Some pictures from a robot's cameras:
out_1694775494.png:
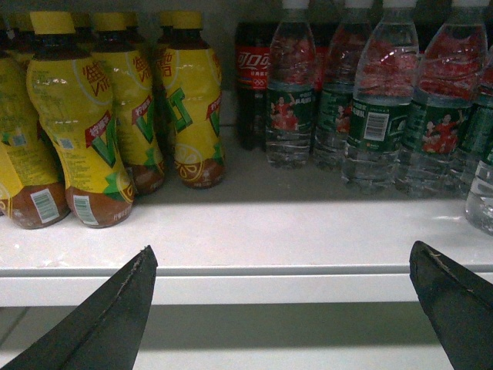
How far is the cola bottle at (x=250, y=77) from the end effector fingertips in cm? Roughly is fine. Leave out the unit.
40
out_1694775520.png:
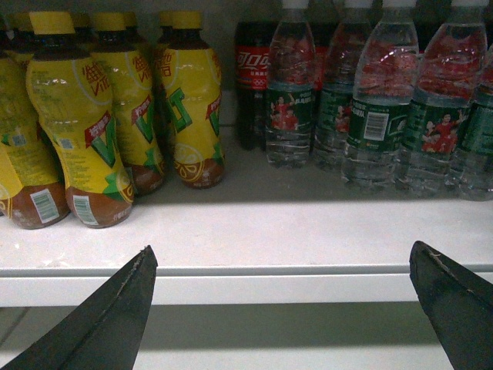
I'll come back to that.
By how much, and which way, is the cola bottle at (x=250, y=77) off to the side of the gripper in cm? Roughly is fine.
left by 1
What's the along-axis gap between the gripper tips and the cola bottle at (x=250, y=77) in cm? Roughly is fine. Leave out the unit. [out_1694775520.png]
40
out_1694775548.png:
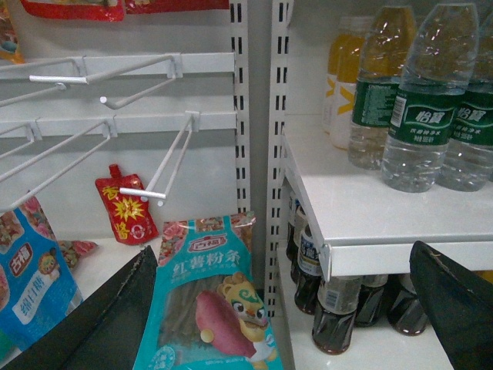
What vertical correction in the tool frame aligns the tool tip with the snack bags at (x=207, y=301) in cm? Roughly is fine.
down by 31
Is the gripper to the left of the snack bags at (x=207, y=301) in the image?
No
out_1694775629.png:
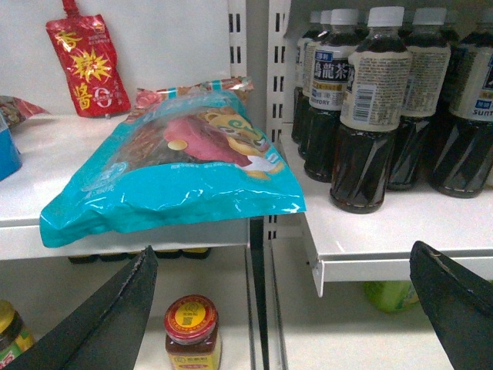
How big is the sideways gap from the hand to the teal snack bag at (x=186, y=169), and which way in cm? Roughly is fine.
left by 6
